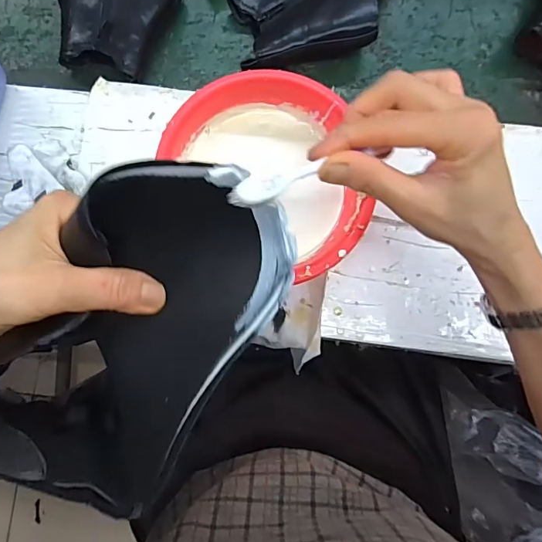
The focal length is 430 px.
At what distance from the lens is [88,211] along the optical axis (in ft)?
0.695

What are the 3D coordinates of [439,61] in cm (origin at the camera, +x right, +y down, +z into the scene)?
(19.4, -24.8, 50.9)

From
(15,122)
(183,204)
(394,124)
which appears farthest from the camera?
(15,122)

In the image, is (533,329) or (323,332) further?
(323,332)

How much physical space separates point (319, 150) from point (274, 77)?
15.3cm

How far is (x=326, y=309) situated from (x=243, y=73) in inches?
9.59

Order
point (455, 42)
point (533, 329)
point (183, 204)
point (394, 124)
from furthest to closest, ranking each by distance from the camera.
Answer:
point (455, 42) > point (183, 204) > point (533, 329) > point (394, 124)

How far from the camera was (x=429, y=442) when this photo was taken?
511mm

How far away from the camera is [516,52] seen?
0.506 meters

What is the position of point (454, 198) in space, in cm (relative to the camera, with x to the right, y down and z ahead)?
(10.2, -4.4, 25.9)

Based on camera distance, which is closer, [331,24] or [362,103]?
[362,103]

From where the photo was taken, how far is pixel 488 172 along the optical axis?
25.2 centimetres

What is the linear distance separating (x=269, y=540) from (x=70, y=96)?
0.433 meters

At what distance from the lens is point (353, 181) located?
0.841ft

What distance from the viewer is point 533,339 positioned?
0.308 metres

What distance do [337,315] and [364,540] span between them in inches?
8.56

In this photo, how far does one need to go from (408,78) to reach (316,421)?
1.107 ft

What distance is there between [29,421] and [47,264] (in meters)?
0.107

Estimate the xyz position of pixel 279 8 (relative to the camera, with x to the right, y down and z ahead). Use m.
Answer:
(0.010, -0.305, 0.470)

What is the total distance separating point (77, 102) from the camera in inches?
16.88

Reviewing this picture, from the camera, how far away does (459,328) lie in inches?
18.36

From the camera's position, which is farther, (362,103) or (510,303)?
(510,303)

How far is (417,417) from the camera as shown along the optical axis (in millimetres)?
514
